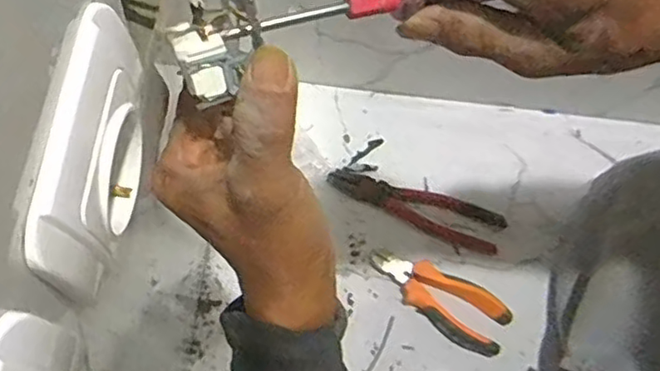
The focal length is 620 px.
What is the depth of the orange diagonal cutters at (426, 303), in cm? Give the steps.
Endpoints: (373, 252), (506, 325)
Physical span: about 16.0 cm
Span in pixels = sqrt((506 - 373)^2 + (325 - 252)^2) = 152 px
Distance from the camera = focal length * physical span / span in pixels = 620 * 16.0 / 152 = 65.3 cm
